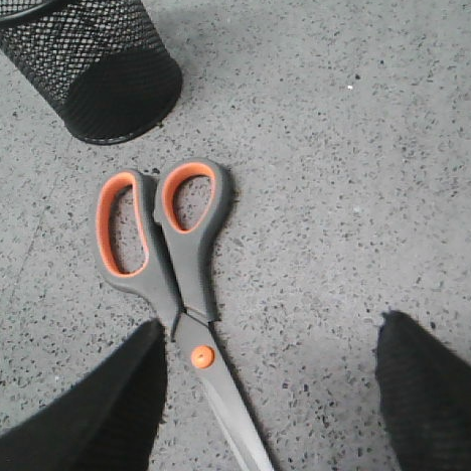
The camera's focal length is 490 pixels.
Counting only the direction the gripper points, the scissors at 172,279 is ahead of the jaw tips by 4.7 in.
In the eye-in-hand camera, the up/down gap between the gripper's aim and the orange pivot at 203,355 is 2.5 in down.
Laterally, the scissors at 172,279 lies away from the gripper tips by 1.9 in left.
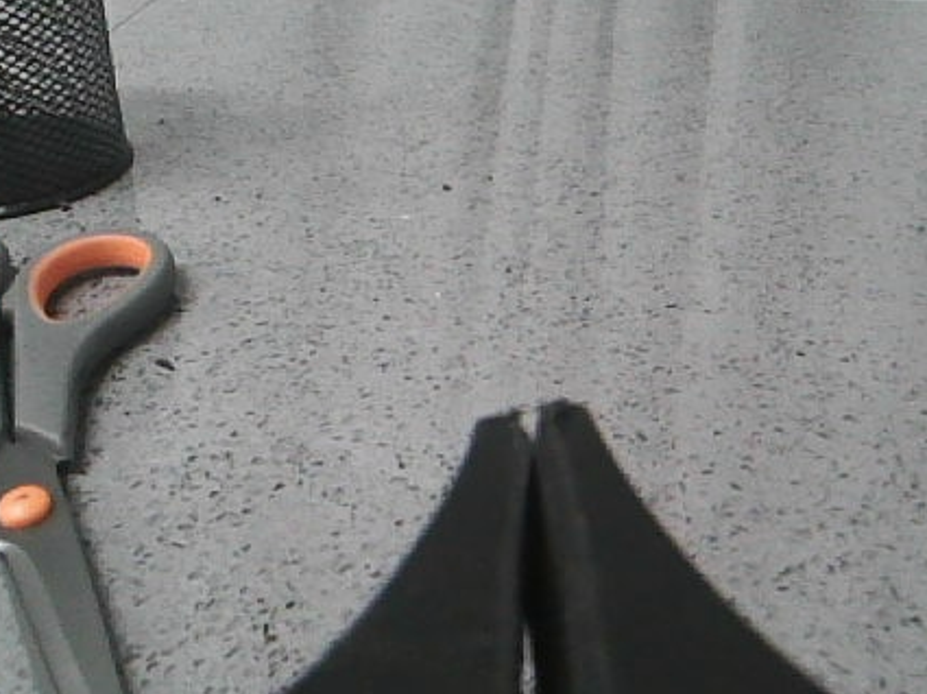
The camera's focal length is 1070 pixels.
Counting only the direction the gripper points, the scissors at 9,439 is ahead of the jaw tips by 4.2 in.
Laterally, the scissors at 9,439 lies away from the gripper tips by 4.5 in left.
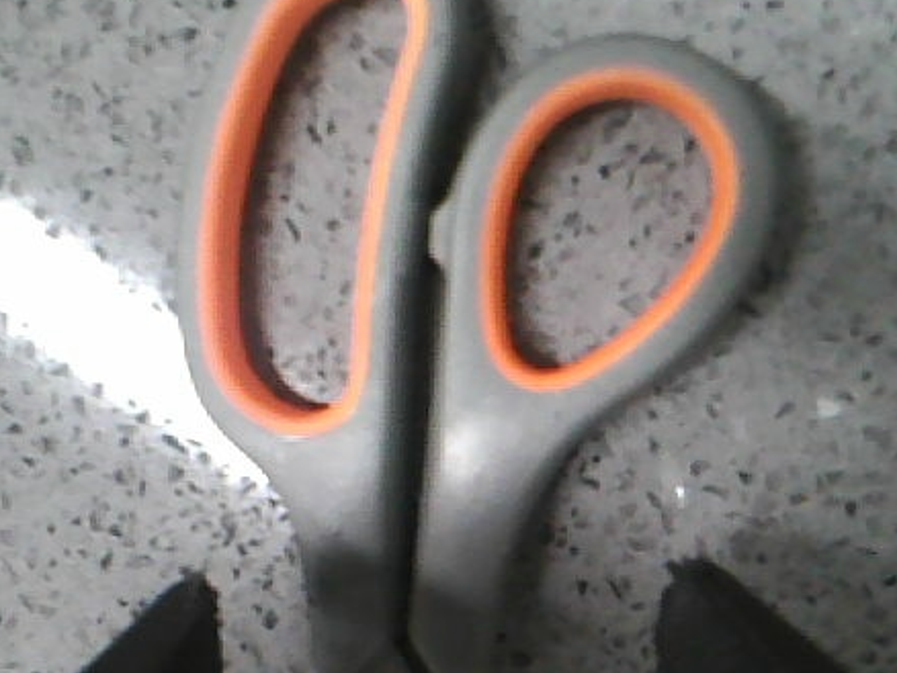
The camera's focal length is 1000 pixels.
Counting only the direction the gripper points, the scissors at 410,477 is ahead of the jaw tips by 1.0 in.
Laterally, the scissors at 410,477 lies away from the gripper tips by 0.2 in left.
